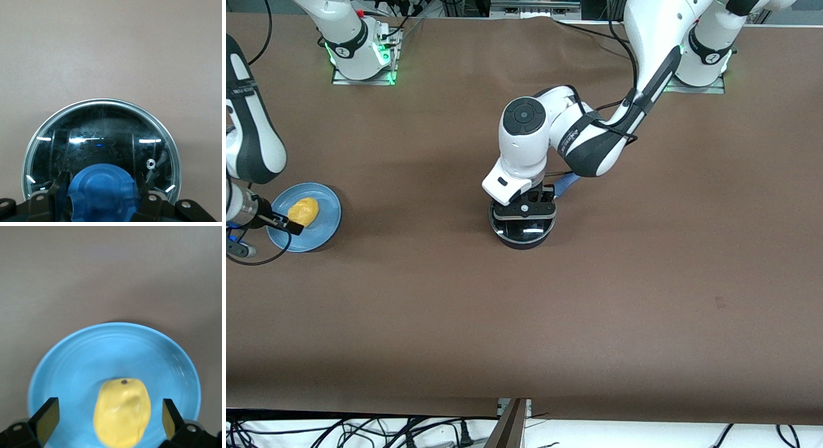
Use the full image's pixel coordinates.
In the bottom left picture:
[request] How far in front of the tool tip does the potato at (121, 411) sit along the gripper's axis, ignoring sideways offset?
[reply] 1.3 cm
